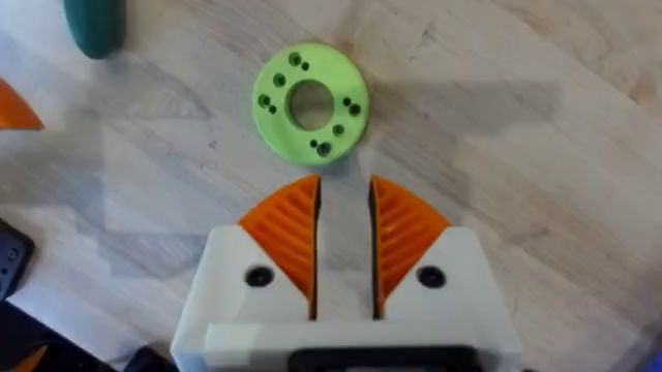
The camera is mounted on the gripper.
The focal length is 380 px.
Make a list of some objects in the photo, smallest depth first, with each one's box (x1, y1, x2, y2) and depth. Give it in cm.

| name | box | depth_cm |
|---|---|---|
| dark green object | [64, 0, 125, 59] | 27.5 |
| green ring | [252, 43, 369, 165] | 28.2 |

